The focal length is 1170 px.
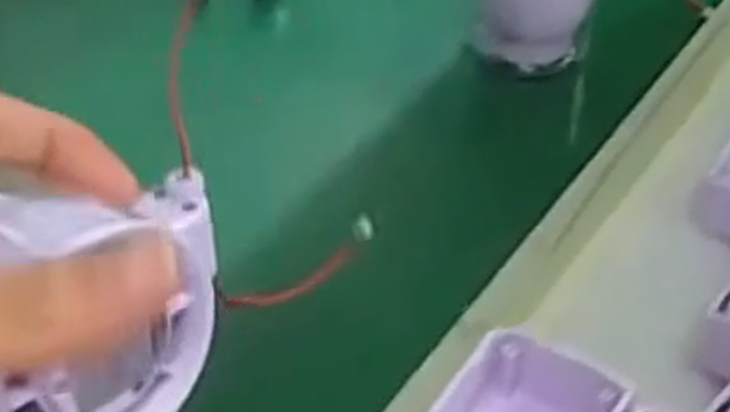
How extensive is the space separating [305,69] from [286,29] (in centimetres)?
2.1

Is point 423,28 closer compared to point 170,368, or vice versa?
point 170,368

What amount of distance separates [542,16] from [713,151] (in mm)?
100

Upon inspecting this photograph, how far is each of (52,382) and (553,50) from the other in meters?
0.335

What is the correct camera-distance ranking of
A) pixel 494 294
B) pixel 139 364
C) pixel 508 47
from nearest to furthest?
pixel 139 364 → pixel 494 294 → pixel 508 47

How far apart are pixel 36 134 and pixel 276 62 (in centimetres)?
30.1

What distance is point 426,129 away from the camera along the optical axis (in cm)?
56.6

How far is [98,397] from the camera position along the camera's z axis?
0.258 metres

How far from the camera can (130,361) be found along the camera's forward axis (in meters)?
0.266

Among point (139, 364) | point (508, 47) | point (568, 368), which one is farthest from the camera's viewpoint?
point (508, 47)

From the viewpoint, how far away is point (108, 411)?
266 mm

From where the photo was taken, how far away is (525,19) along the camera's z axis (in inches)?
19.79

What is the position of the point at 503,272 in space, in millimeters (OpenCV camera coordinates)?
(51, 25, 436)

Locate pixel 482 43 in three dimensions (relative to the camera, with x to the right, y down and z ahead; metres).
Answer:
(0.053, -0.073, 0.527)

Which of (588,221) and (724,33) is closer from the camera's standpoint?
(588,221)

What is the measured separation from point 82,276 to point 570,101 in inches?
14.60

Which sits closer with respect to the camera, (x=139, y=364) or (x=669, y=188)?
(x=139, y=364)

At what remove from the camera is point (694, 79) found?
0.493 meters

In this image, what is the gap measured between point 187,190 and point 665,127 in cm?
23.9

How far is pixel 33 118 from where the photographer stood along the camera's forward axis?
28.5 centimetres

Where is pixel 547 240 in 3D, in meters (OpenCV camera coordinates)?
(0.069, 0.013, 0.444)

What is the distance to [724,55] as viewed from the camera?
50.6cm

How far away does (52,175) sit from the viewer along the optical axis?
0.939 feet
